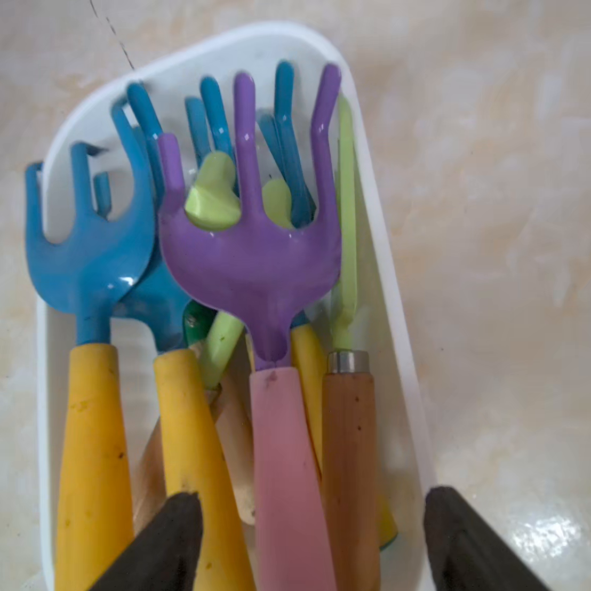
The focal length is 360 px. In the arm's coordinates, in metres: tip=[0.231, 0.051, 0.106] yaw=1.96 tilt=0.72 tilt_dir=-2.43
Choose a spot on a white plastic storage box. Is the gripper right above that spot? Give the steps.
White plastic storage box: pixel (250, 49)
Going straight down, the gripper lands at: (344, 480)
Offset right in the picture: about -0.040 m
Offset up in the picture: about 0.181 m
Picture right, in the arm's axes = (cos(yaw), sin(yaw)) = (cos(1.96), sin(1.96)) = (-0.379, 0.925)
Picture up, in the arm's axes = (-sin(yaw), cos(yaw)) = (-0.925, -0.379)
Move = offset right * picture right + offset up * picture up = -0.040 * (-0.379, 0.925) + 0.181 * (-0.925, -0.379) = (-0.152, -0.106) m
New position = tip + move = (0.231, 0.051) + (-0.152, -0.106) = (0.079, -0.055) m
Length of the move = sqrt((-0.152)^2 + (-0.106)^2) = 0.185 m
Lined up (within 0.02 m)? 0.185 >= 0.02, so no
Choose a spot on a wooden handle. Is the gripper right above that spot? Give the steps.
Wooden handle: pixel (350, 407)
Going straight down, the gripper lands at: (344, 480)
Offset right in the picture: about 0.002 m
Offset up in the picture: about 0.026 m
Picture right, in the arm's axes = (cos(yaw), sin(yaw)) = (cos(1.96), sin(1.96)) = (-0.379, 0.925)
Picture up, in the arm's axes = (-sin(yaw), cos(yaw)) = (-0.925, -0.379)
Move = offset right * picture right + offset up * picture up = 0.002 * (-0.379, 0.925) + 0.026 * (-0.925, -0.379) = (-0.025, -0.008) m
New position = tip + move = (0.231, 0.051) + (-0.025, -0.008) = (0.206, 0.043) m
Length of the move = sqrt((-0.025)^2 + (-0.008)^2) = 0.026 m
Lined up (within 0.02 m)? 0.026 >= 0.02, so no
